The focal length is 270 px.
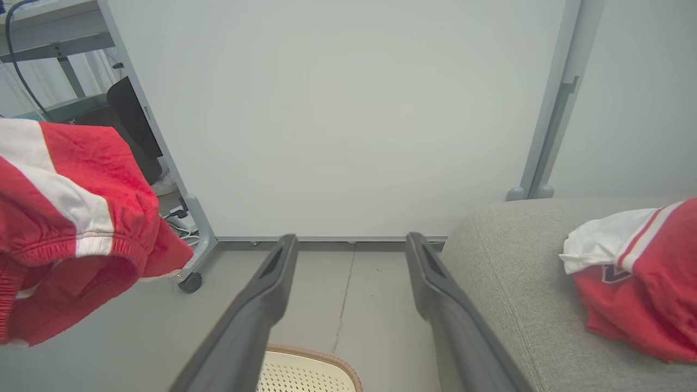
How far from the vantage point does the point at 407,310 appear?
2.188 ft

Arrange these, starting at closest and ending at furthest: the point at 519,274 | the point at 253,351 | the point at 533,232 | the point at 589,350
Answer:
the point at 253,351 < the point at 589,350 < the point at 519,274 < the point at 533,232

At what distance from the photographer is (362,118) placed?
649 millimetres

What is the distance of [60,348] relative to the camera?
662 mm

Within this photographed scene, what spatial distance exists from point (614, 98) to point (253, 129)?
83.3 cm

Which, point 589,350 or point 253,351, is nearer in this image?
point 253,351

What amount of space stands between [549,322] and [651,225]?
121 millimetres

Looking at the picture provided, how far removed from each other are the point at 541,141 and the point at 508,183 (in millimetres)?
124

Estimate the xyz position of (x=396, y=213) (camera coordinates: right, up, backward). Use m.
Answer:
(0.142, -0.046, -0.781)

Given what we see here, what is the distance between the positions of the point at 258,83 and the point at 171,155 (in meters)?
0.35

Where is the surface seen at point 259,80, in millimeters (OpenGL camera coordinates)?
(-204, 274, -626)

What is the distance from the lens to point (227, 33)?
22.80 inches

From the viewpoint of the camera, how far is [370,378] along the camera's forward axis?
1.771ft

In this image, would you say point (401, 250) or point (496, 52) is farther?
point (401, 250)

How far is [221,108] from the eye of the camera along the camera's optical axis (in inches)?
26.43

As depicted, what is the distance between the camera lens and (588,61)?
0.54 meters

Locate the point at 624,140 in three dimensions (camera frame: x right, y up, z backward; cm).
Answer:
(64.8, 13.4, -60.6)

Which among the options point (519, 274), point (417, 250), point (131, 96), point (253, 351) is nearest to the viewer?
point (253, 351)

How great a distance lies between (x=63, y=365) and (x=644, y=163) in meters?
1.49

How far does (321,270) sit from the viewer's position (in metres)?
0.82

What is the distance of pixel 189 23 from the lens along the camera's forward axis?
57.5 cm

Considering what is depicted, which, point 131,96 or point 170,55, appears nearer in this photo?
point 170,55

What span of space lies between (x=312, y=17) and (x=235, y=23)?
168 mm
